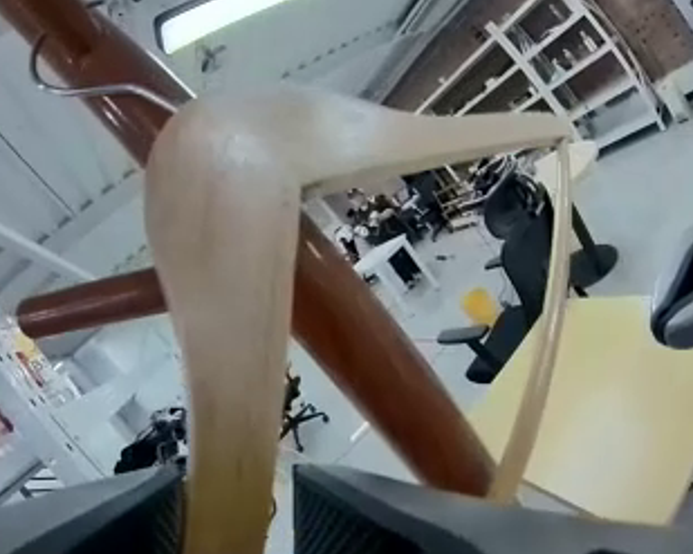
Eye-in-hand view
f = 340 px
Operator: Check which of point (90,158) and point (225,505) is farther from the camera. Tell me briefly.
Robot: Point (90,158) is deeper.
Operator: Which one is closer up, point (200,216) or point (128,196)? Tell me briefly.
Robot: Closer: point (200,216)
Operator: Check whether point (131,283) lies at a greater depth than point (499,191). True or false?
Robot: false
Operator: Find the real distance, not the image one, between point (131,283) and point (90,158). Tell me briefly.
Robot: They're about 276.2 centimeters apart.
